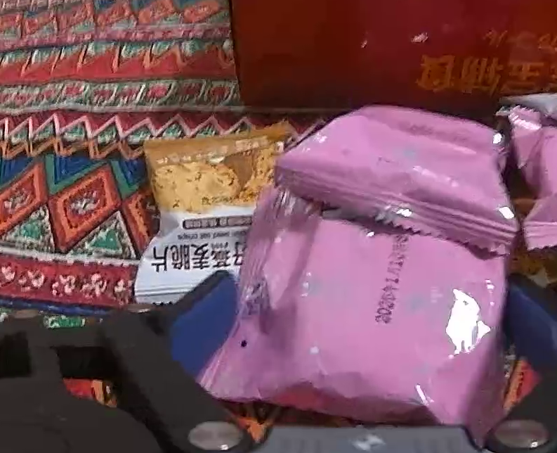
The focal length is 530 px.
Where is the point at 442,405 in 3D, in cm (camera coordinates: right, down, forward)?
(3.8, 4.4, 11.8)

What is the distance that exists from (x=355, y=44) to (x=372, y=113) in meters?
0.056

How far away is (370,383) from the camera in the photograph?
124mm

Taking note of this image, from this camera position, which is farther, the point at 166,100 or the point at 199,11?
the point at 199,11

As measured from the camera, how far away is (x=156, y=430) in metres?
0.070

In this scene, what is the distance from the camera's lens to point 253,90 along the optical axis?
0.252 m

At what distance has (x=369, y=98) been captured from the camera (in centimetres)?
24.7

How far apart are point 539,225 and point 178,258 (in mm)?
117

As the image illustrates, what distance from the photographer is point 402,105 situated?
247 mm

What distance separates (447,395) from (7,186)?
0.694 feet

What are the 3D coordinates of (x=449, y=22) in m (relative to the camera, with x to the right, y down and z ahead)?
(0.074, -0.089, 0.210)

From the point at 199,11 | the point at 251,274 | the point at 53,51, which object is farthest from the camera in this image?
the point at 199,11

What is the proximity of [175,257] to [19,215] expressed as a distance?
0.088 metres

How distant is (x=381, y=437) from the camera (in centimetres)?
6.3

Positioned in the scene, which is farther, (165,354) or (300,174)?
(300,174)

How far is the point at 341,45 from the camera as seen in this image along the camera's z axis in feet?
0.744

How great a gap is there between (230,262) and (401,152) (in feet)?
0.220

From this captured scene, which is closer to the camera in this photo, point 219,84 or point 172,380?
point 172,380

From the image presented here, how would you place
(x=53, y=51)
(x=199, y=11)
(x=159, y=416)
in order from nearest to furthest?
(x=159, y=416)
(x=53, y=51)
(x=199, y=11)

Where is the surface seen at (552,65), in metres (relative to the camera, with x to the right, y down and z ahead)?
(0.130, -0.075, 0.217)

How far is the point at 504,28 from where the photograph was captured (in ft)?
0.680

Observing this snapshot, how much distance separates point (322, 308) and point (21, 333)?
0.078 m

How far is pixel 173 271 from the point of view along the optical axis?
178 mm
